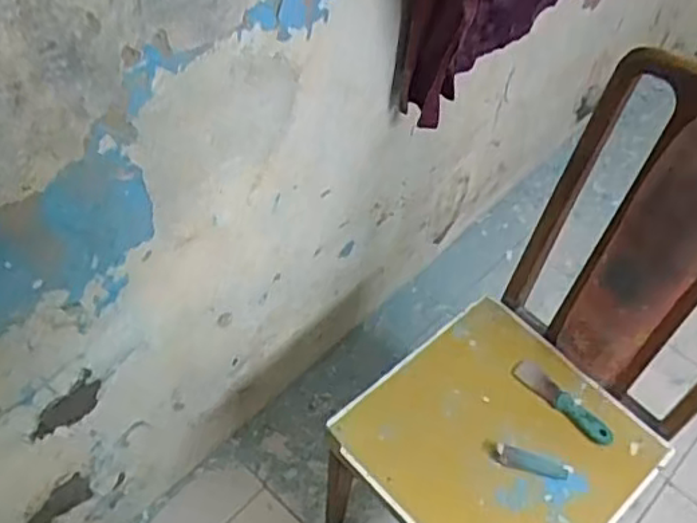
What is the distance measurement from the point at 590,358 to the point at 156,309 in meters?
0.683

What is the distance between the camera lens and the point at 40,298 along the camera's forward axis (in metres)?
0.874

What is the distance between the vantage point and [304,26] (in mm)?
914

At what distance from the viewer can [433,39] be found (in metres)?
1.056

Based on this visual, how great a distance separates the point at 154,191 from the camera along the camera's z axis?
0.901m

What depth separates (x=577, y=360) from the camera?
1.221 metres

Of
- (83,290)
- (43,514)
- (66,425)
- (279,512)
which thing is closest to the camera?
(83,290)

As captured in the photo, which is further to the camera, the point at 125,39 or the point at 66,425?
the point at 66,425

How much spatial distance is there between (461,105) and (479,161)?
0.298 metres

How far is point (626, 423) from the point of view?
1.171 meters

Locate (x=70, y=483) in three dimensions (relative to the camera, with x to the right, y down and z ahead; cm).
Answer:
(-43.5, 34.7, 117.3)

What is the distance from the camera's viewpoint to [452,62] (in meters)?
1.139

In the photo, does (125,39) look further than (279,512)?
No

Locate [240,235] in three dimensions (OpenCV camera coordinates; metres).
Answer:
(-0.160, -0.039, 1.111)

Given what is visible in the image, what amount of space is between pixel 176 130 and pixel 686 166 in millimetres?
612

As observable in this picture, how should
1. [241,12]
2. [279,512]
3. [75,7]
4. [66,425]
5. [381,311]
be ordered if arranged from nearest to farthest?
1. [75,7]
2. [241,12]
3. [66,425]
4. [279,512]
5. [381,311]

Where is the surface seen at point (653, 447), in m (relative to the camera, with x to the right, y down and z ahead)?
(0.469, 0.285, 1.144)

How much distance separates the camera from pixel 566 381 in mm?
1216

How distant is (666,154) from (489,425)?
19.46 inches

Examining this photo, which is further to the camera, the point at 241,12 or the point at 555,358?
the point at 555,358

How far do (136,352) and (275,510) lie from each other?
0.554 metres

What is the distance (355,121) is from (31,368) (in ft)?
1.896

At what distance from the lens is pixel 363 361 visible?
1.628 m
